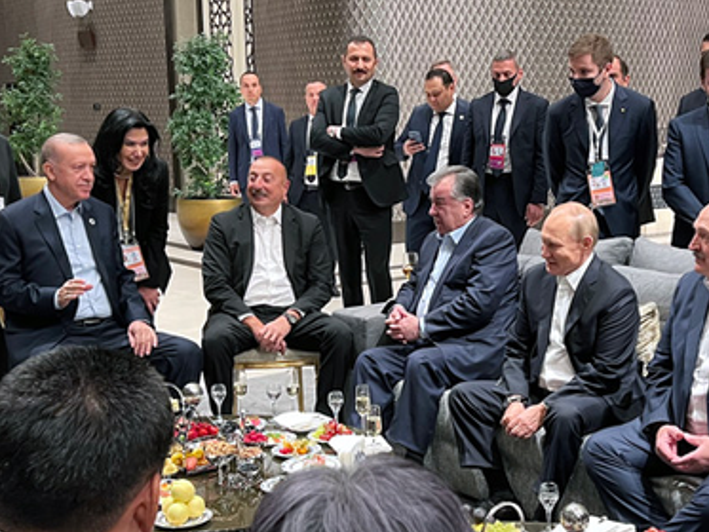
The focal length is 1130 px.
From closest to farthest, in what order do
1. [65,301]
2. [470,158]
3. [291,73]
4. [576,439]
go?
[576,439]
[65,301]
[470,158]
[291,73]

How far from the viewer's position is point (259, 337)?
17.6 feet

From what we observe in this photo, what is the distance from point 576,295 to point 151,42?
31.8 feet

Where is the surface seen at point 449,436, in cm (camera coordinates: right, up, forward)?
(39, -71, 462)

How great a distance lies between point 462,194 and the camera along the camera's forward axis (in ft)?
16.7

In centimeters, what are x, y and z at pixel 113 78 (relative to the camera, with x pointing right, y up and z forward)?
(-289, 224, 1392)

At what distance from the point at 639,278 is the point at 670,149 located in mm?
1065

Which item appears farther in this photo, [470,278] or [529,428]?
[470,278]

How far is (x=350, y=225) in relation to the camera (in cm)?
736

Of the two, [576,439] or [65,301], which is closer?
[576,439]

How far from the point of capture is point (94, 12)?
45.7 feet

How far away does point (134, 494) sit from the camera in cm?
150

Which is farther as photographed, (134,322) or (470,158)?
(470,158)

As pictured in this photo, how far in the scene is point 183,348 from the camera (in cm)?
528

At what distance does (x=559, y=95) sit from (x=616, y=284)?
7.29 metres

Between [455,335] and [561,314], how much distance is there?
0.70 m

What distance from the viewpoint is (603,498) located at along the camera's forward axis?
3881 mm

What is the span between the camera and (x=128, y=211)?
5.56 meters

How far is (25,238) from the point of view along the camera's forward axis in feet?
16.4

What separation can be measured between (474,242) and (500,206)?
203cm

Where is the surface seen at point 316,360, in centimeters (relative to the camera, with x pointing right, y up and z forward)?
(-18, -45, 543)

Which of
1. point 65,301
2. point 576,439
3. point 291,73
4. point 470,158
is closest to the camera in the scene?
point 576,439

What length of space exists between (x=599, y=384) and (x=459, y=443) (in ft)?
2.12
